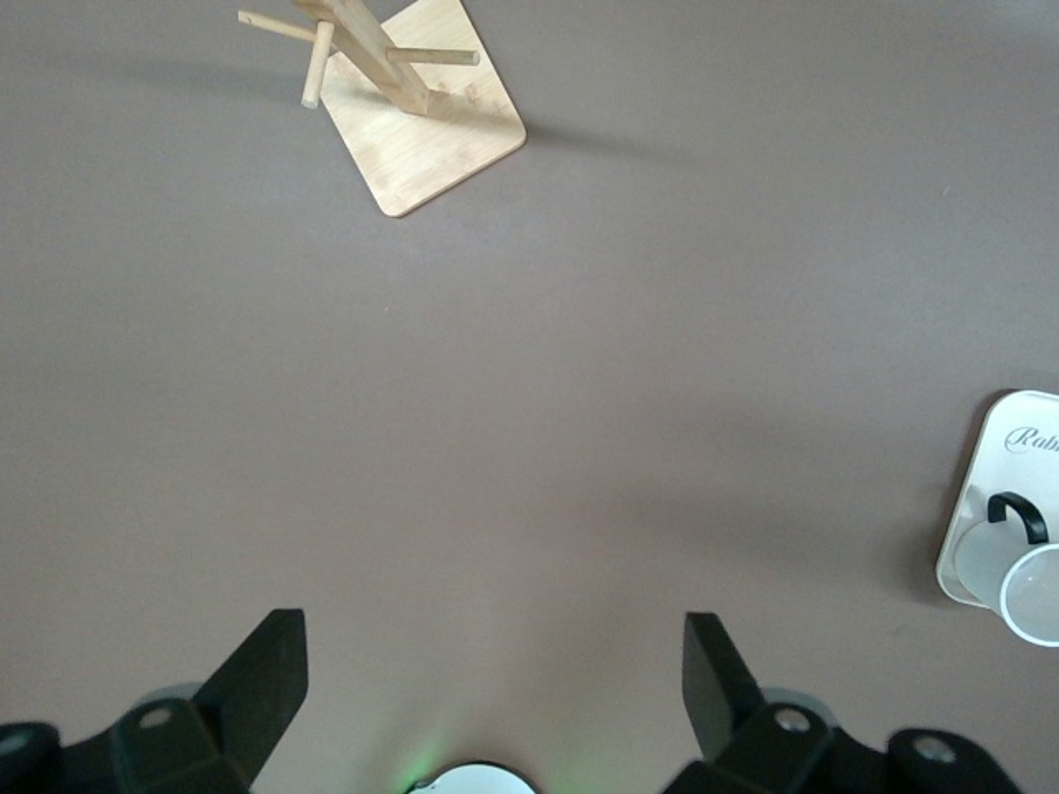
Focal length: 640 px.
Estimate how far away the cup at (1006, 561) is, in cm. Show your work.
Physical span ≈ 11.7 cm
Opposite edges: (1006, 492), (1006, 622)
Apparent span = 622 - 492 = 130 px
Distance = focal length × physical span / apparent span = 640 × 11.7 / 130 = 57.6 cm
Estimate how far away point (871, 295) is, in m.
0.613
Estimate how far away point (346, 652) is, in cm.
72.1
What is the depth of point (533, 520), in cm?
67.8
